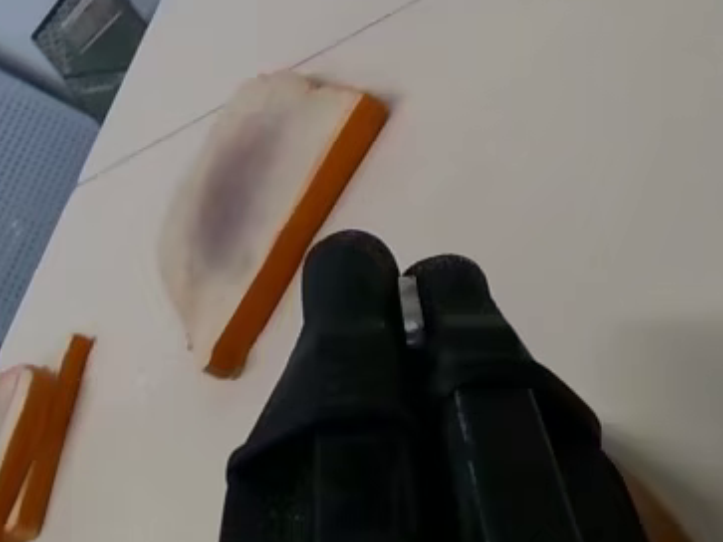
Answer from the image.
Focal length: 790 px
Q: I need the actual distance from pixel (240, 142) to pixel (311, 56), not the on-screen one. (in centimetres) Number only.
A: 5.2
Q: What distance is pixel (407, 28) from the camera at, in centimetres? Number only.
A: 28.0
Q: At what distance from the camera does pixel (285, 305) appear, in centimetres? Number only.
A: 26.2
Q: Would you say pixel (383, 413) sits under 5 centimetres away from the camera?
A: No.
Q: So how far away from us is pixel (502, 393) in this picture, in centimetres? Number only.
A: 7.0
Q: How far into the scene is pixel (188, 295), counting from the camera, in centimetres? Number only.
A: 30.3
